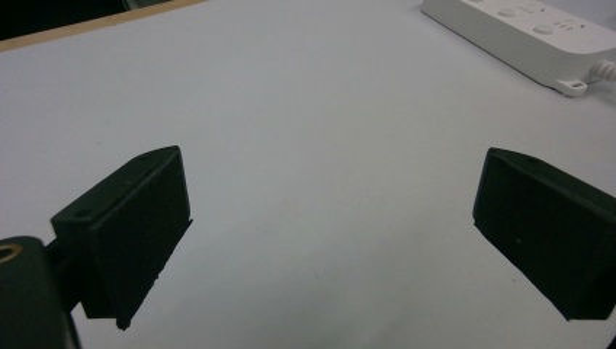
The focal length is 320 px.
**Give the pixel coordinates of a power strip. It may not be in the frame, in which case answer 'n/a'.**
<523, 37>

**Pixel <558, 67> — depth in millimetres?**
256mm

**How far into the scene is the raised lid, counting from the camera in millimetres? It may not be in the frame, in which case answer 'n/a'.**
n/a

